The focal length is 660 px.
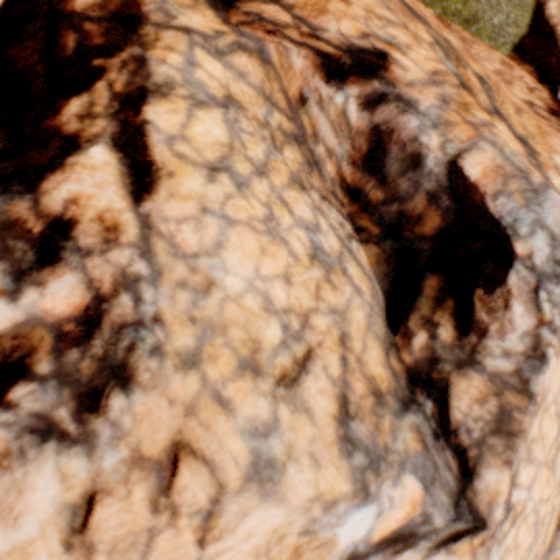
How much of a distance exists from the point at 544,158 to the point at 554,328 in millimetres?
1865

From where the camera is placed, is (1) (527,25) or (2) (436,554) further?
(1) (527,25)

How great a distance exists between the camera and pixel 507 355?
4.35 meters

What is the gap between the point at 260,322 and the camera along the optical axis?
11.2ft

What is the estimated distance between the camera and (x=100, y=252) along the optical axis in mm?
3149

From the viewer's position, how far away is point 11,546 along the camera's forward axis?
2902mm

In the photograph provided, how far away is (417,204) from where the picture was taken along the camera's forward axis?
4.47 m

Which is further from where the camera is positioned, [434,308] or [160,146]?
[434,308]

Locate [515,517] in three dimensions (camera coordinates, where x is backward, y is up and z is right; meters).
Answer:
(-4.17, -1.39, 1.41)

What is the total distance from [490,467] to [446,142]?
6.72 ft

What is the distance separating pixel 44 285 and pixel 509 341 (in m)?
2.92

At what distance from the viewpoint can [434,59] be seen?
499 cm

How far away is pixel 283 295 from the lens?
11.8 feet

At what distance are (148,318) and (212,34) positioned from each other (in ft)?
6.09

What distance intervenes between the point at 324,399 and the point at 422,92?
7.44ft

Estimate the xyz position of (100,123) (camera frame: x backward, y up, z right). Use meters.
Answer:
(-3.43, 0.84, -0.95)

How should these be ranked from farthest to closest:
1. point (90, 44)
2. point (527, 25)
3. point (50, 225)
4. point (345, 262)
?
point (527, 25), point (345, 262), point (90, 44), point (50, 225)

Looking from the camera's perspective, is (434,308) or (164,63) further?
(434,308)

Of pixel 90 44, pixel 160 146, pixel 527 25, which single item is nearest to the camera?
pixel 160 146

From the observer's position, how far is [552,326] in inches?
176

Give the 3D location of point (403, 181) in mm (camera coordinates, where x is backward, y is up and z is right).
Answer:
(-4466, 694, 843)

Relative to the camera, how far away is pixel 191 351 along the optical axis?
3114 mm

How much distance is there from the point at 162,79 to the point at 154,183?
683 millimetres
